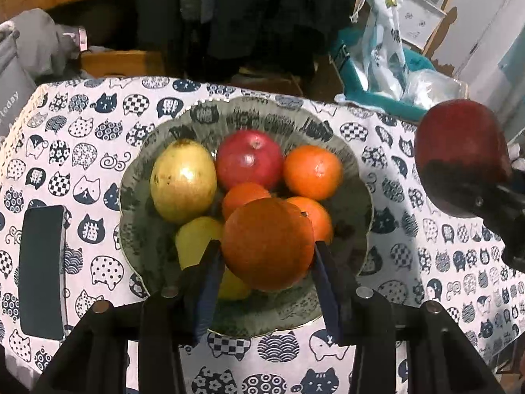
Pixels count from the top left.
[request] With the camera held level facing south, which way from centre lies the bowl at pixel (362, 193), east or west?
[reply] west
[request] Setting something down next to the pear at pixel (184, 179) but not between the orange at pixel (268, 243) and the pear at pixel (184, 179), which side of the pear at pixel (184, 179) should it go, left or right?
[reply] left
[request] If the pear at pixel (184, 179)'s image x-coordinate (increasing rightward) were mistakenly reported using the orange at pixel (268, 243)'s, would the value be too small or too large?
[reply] too large
